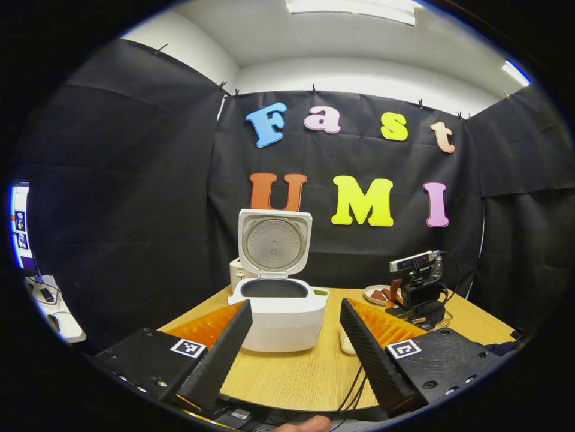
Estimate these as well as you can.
what depth is the point at (212, 140) at
Use cm. Format: JSON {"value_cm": 97.8}
Is the point at (274, 251) nearer the camera than the point at (400, 239) is? Format: JSON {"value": true}
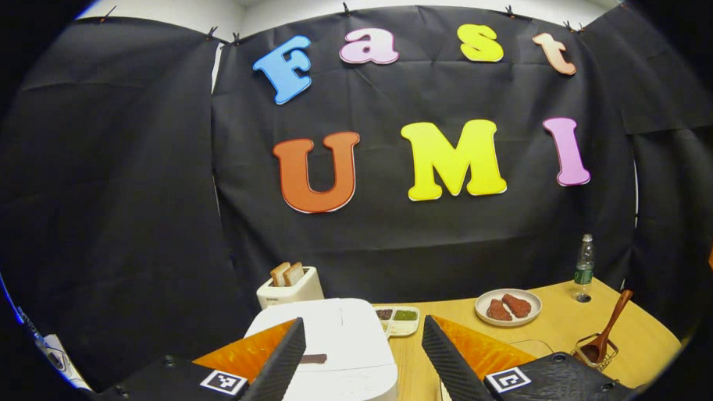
what depth is the point at (346, 204) at
Use cm. Format: JSON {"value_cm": 78.4}
Is the point at (528, 256) nearer the camera than the point at (258, 349) is? Format: JSON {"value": false}
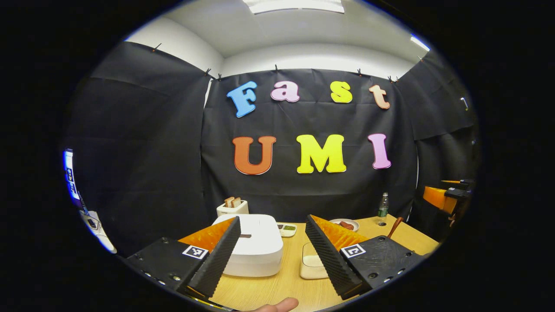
what depth is the point at (198, 189) at
Use cm. Format: JSON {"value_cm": 84.0}
Is the point at (216, 229) nearer the camera than the point at (277, 85) is? Format: JSON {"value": true}
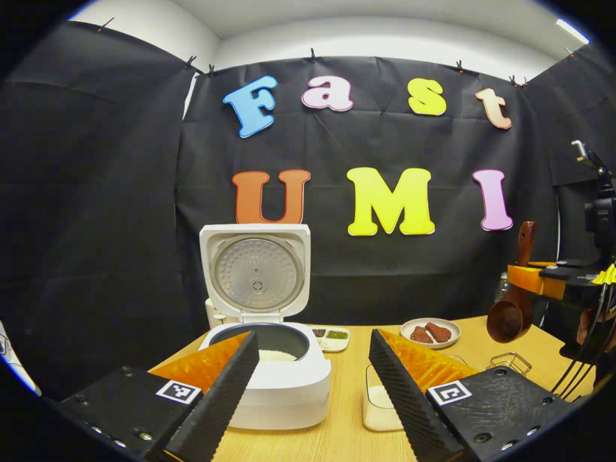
what depth is the point at (316, 264) at
Use cm. Format: JSON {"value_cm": 83.7}
Is the point at (340, 105) nearer the camera than the point at (455, 321) is? Format: JSON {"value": false}
